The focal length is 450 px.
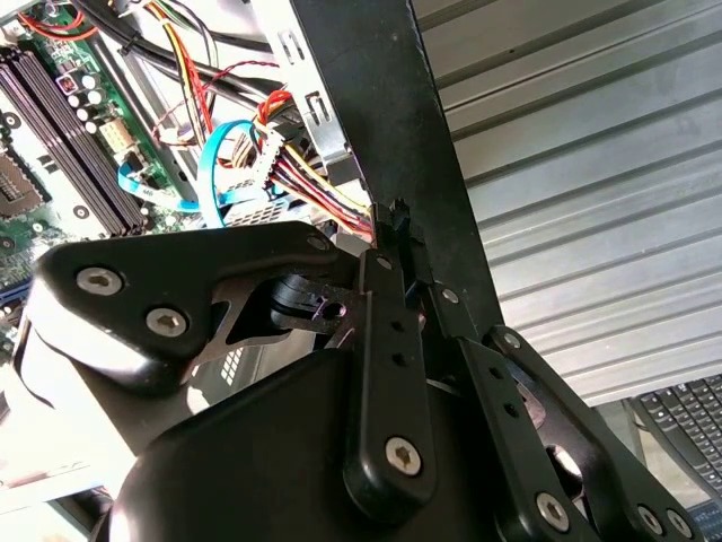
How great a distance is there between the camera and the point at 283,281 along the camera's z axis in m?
0.109

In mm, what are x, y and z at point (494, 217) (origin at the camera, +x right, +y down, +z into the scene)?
(112, -43, 371)

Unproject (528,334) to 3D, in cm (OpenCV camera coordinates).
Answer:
(16.5, 6.5, 43.6)

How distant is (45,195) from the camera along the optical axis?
13.27 inches

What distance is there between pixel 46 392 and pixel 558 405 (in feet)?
0.347

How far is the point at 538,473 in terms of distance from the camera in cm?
7.3

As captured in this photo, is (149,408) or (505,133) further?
(505,133)

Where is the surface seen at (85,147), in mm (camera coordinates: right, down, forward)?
(-195, -86, 313)

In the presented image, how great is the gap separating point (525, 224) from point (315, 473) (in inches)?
13.78

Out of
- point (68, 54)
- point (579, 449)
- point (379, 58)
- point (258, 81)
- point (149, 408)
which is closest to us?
point (149, 408)

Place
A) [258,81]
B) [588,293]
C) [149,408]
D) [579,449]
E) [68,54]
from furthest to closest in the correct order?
[588,293]
[68,54]
[258,81]
[579,449]
[149,408]

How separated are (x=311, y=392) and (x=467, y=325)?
5.6 cm

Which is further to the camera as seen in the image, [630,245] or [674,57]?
[630,245]

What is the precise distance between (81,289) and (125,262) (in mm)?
10

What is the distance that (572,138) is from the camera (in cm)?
33.8

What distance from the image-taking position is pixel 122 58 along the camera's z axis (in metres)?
0.299

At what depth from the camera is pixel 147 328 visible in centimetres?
7.0

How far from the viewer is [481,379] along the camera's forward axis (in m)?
0.091

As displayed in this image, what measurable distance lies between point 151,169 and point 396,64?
245mm

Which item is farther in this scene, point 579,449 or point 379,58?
point 379,58

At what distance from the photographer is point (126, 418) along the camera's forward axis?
0.220 feet

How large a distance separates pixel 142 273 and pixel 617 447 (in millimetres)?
104

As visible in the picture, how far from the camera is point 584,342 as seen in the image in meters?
0.441
